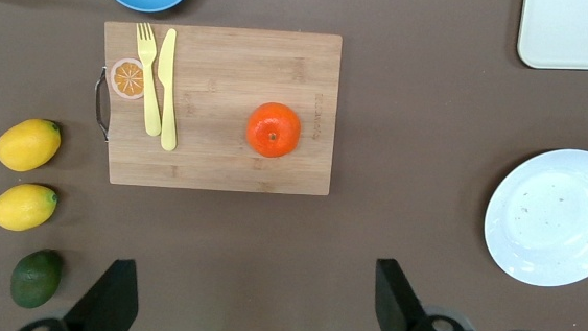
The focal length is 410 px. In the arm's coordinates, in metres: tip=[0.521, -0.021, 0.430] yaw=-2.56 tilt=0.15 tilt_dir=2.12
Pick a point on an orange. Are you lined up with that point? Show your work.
Orange: at (274, 125)
Where the gripper would land: (277, 88)
Error right in the image ≈ -0.004 m
Error up in the image ≈ -0.038 m
Image right, in the arm's axes = (cos(yaw), sin(yaw)) = (cos(-2.56), sin(-2.56)) = (-0.836, -0.549)
Image up, in the arm's axes = (-sin(yaw), cos(yaw)) = (0.549, -0.836)
Move = error right × image right + error up × image up = -0.004 × (-0.836, -0.549) + (-0.038) × (0.549, -0.836) = (-0.018, 0.034) m
Target = tip + move = (0.521, -0.021) + (-0.018, 0.034) = (0.503, 0.013) m
Distance to move = √((-0.018)² + 0.034²) = 0.038 m
Lined up (within 0.02 m)? 0.038 ≥ 0.02, so no
